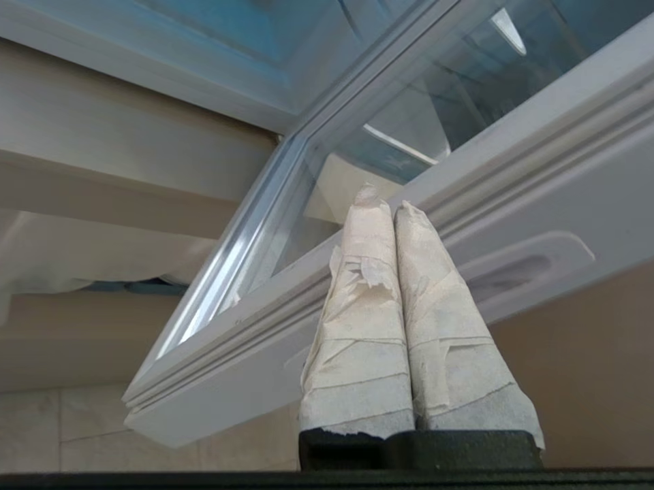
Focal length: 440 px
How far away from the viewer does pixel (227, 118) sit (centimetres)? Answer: The depth is 53 centimetres.
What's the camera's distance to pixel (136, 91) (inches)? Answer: I'd estimate 18 inches.
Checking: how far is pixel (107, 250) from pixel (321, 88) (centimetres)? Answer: 44 centimetres or so.
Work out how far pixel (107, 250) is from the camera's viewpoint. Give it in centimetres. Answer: Maybe 72 centimetres.
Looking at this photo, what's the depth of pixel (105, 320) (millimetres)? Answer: Depth: 826 millimetres.
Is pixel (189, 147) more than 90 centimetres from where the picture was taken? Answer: no
